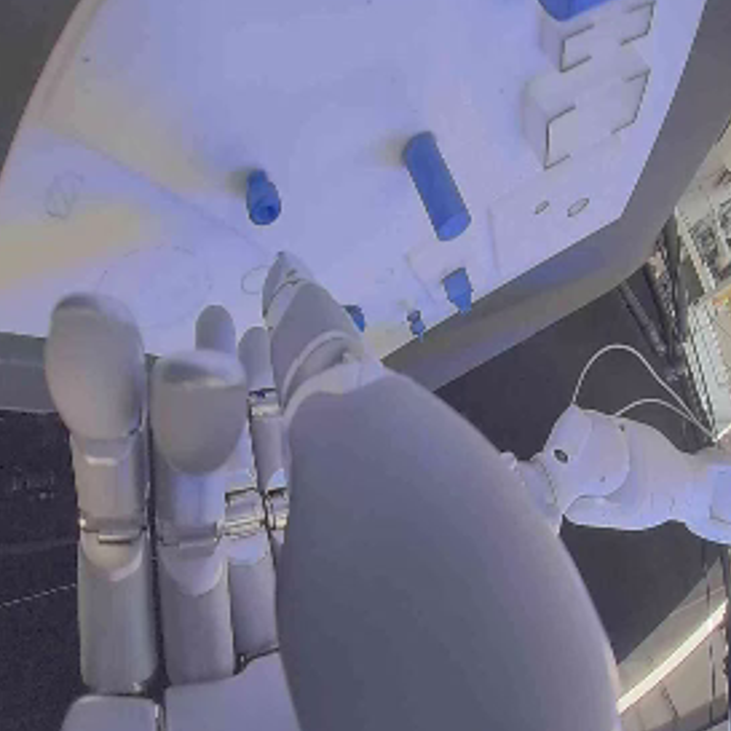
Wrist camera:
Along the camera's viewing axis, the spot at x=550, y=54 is 13.9 cm out.
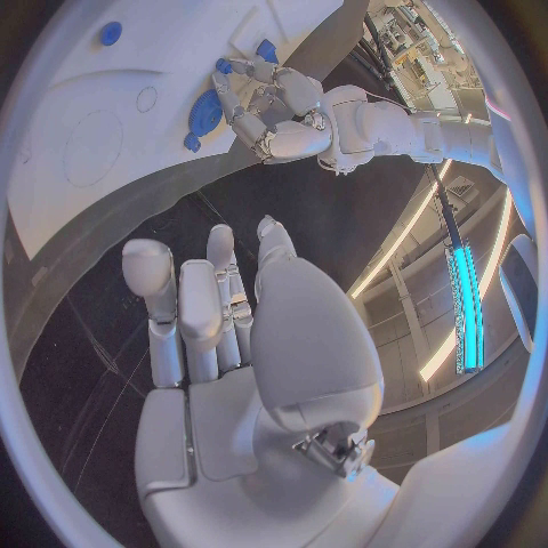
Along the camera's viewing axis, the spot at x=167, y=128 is 13.6 cm out.
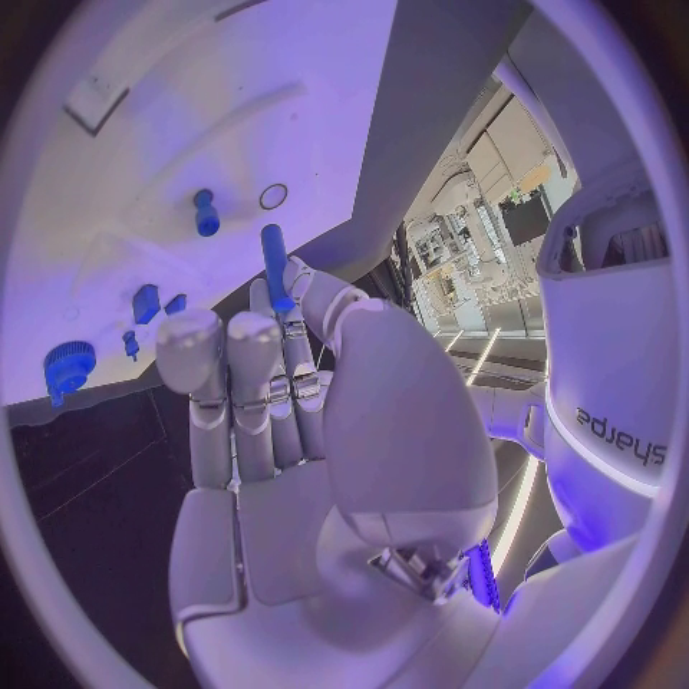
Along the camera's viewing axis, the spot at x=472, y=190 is 177.0 cm out.
